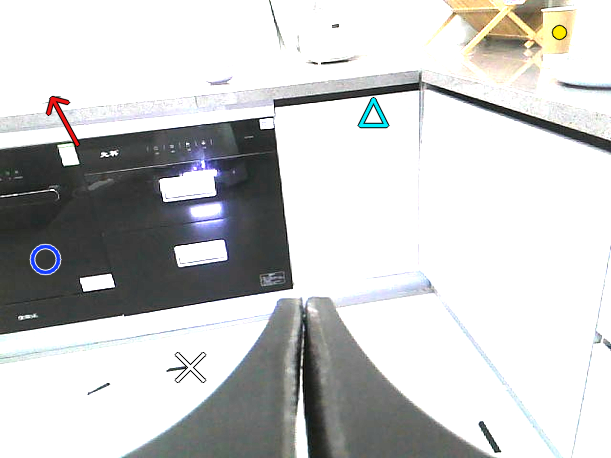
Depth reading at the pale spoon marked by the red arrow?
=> 1.55 metres or so.
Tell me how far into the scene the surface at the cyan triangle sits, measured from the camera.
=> That's 1.49 metres.
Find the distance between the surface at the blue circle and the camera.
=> Maybe 1.52 metres.
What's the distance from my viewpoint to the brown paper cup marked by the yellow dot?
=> Approximately 1.27 metres.
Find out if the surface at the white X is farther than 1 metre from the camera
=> yes
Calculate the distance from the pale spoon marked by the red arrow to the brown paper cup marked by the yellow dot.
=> I get 1.52 metres.
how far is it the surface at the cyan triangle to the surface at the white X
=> I get 1.00 metres.
